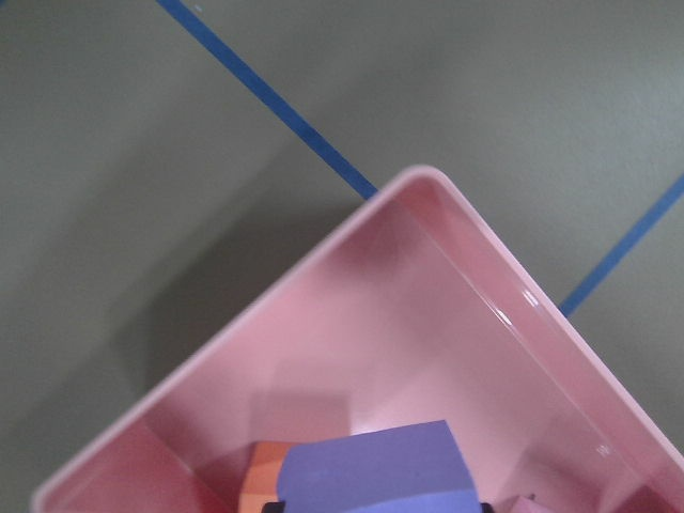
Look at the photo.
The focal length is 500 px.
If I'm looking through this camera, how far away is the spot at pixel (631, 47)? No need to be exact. 12 inches
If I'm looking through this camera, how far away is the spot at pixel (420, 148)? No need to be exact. 13 inches
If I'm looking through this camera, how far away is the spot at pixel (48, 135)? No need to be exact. 12 inches
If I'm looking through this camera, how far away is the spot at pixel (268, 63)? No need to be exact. 12 inches
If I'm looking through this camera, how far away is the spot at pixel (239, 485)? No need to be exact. 13 inches
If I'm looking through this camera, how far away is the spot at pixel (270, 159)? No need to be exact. 12 inches
